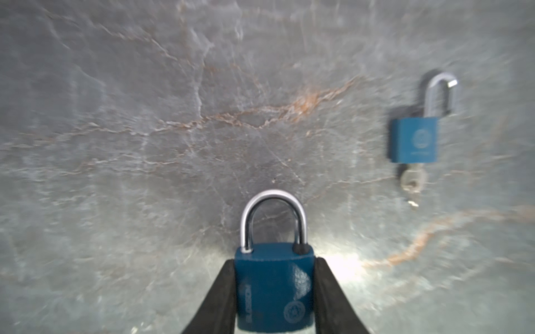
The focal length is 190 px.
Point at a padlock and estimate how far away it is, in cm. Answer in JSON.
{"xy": [274, 268], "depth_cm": 8.1}
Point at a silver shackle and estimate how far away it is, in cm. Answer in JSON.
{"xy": [248, 245], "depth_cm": 8.9}
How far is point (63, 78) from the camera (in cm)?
10.6
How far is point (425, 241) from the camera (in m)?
0.12
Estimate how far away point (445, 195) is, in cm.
12.1
